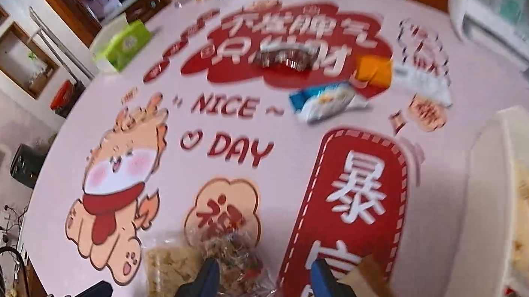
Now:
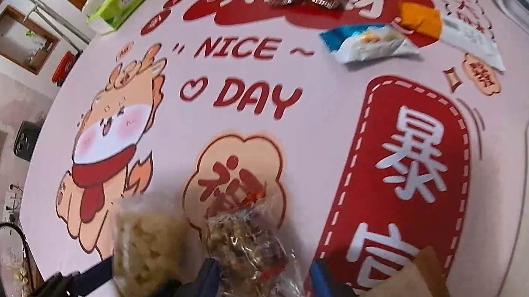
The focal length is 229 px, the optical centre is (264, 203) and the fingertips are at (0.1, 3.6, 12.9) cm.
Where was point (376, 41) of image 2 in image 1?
[330, 101]
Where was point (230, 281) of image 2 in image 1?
[222, 283]
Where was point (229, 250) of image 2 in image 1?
[220, 262]
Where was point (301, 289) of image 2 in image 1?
[273, 289]
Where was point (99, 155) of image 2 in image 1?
[110, 188]
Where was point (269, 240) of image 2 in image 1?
[247, 252]
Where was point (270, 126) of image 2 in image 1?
[249, 172]
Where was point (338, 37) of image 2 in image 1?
[302, 98]
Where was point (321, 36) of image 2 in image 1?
[290, 97]
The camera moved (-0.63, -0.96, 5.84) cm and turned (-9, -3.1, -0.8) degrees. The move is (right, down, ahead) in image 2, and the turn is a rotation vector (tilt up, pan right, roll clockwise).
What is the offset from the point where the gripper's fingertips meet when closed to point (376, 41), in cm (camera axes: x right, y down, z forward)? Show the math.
Same point in image 1: (330, 101)
Lens distortion: too large to triangulate
Estimated depth ~ 12.5 cm
Right of the camera ~ 8.4 cm
Down from the camera ~ -12.3 cm
From the fingertips = (right, down, depth) - fingertips = (8.4, -12.3, 12.5) - (0.1, 3.6, 12.9) = (8.3, -15.9, -0.4) cm
Is that point where the fingertips would close? no
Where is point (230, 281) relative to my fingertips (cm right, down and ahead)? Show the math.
Same point in image 1: (222, 283)
Lens distortion: small
With the camera's turn undone = (222, 283) rotated by (9, 3.1, 0.8) degrees = (235, 243)
Parallax in y = 243 - 281 = -38 px
Pixels from centre = 243 - 203 = 40 px
Depth = (focal length * move down - pixels from centre * move ahead) / parallax = (229 * (-0.96) - 40 * 5.84) / (-38) = (-219.84 - 233.6) / (-38) = -453.44 / (-38) = 11.9 cm
Right of the camera ~ -1.9 cm
Down from the camera ~ 4.3 cm
From the fingertips = (right, down, depth) - fingertips = (-1.9, 4.3, 11.9) - (0.1, 3.6, 12.9) = (-2.0, 0.7, -1.0) cm
Is that point where the fingertips would close? yes
